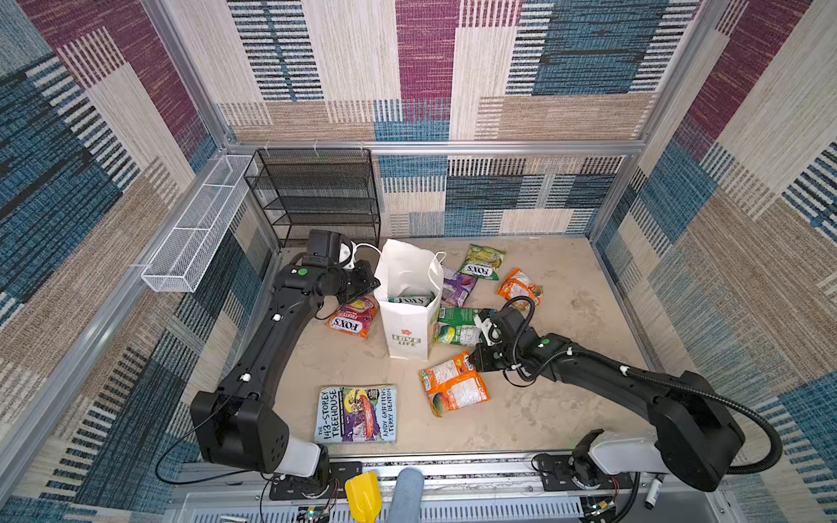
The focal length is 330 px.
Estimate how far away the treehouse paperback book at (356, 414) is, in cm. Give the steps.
True span ~ 19.7 cm
Edge pixels: (316, 414), (396, 414)
Span in pixels = 396 - 316 = 80 px
Distance from the camera = focal length * true span / span in pixels = 330 * 19.7 / 80 = 81.3 cm
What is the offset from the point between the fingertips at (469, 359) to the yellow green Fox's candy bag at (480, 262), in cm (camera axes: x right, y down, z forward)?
7.6, -26.1, 26.3
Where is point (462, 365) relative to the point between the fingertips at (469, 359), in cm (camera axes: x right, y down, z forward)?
-1.7, 1.8, 0.2
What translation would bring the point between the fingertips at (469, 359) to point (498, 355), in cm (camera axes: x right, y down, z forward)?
4.7, -4.1, -12.2
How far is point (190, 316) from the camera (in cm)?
80.4
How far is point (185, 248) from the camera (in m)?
0.74
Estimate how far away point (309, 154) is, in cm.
95.0
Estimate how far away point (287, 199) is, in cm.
112.0
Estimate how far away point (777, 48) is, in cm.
61.7
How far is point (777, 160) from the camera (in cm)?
61.9
